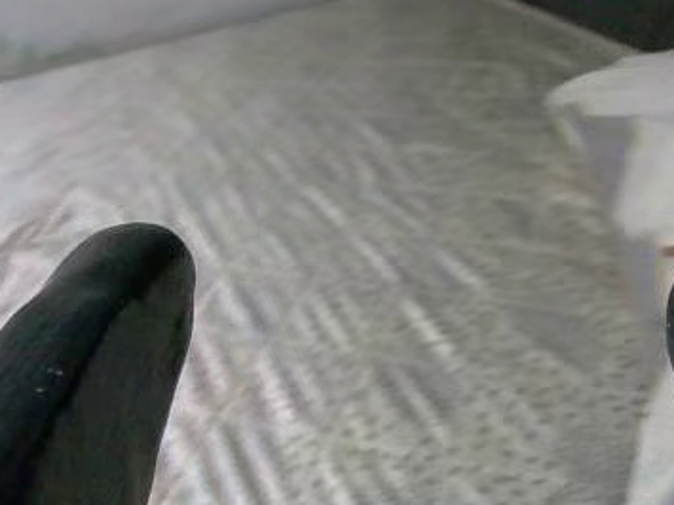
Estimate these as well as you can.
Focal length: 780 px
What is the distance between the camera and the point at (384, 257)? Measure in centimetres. The camera is 78.8 cm from the point at (384, 257).
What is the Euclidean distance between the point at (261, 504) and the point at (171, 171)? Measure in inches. Estimated: 20.5 in.
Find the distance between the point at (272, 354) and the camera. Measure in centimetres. Maybe 69.2 cm.
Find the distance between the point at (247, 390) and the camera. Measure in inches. Its depth is about 26.0 in.
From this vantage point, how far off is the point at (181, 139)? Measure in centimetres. The depth is 104.4 cm.
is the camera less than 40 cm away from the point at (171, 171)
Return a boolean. False
